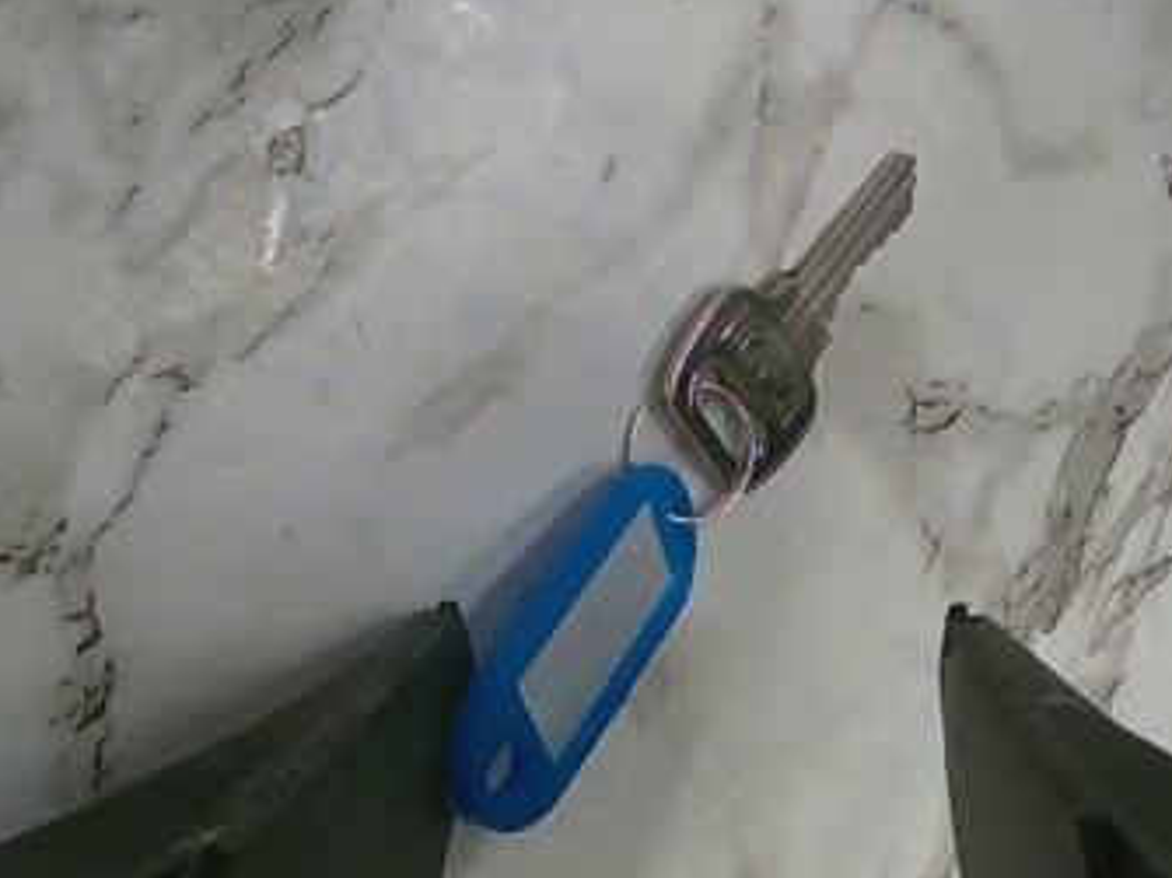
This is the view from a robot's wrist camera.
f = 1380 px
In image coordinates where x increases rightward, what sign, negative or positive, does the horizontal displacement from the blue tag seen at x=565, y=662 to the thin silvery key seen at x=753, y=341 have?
positive
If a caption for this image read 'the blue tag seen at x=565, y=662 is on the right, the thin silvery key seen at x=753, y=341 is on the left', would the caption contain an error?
yes
